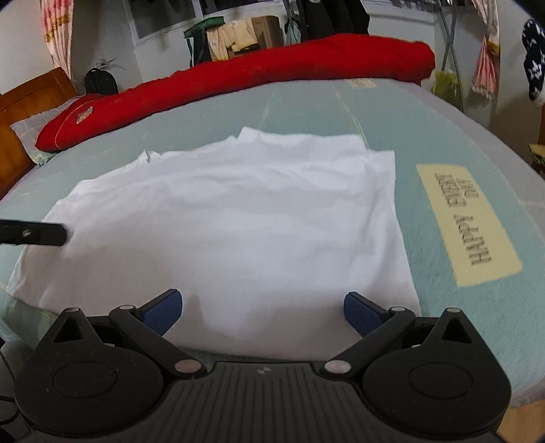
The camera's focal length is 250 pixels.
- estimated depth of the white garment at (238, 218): 8.4 in
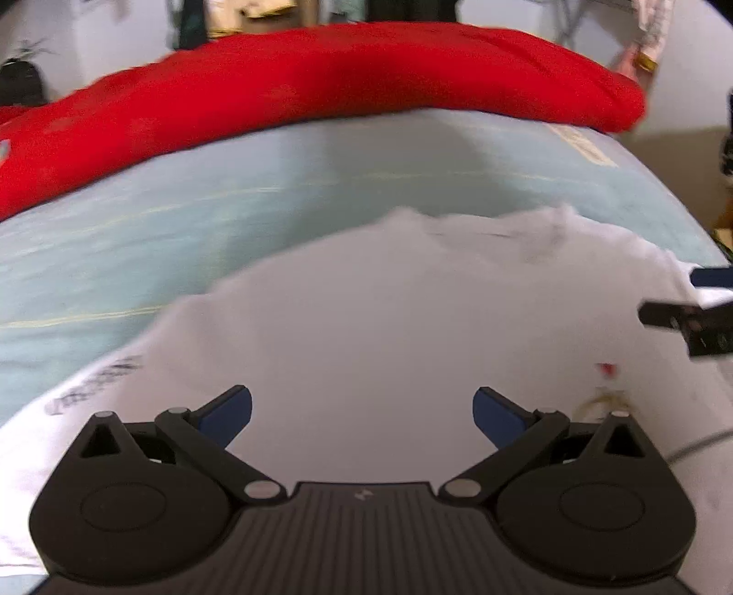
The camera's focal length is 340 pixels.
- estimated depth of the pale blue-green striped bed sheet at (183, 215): 11.9 in
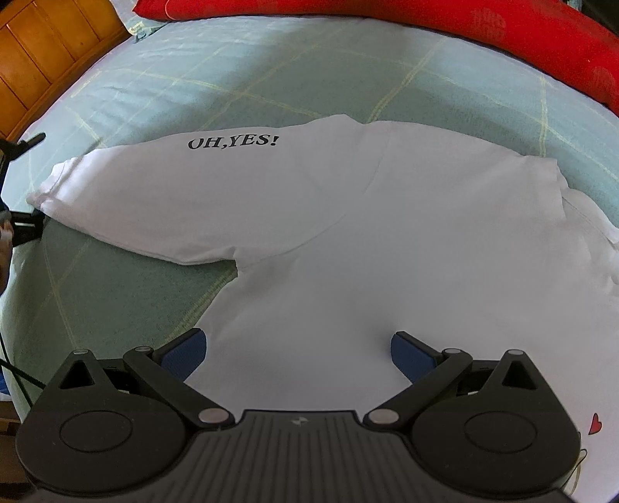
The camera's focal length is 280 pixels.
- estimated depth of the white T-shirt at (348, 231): 6.9 in
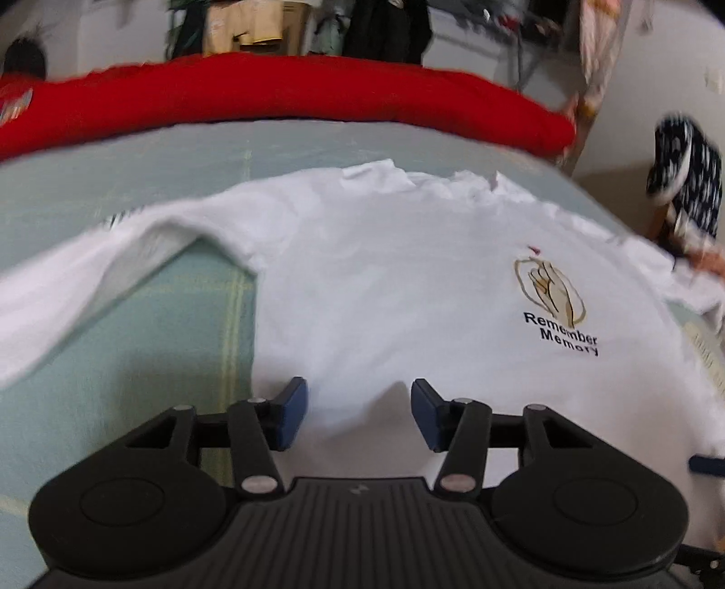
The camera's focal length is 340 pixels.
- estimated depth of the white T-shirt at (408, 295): 8.4 in
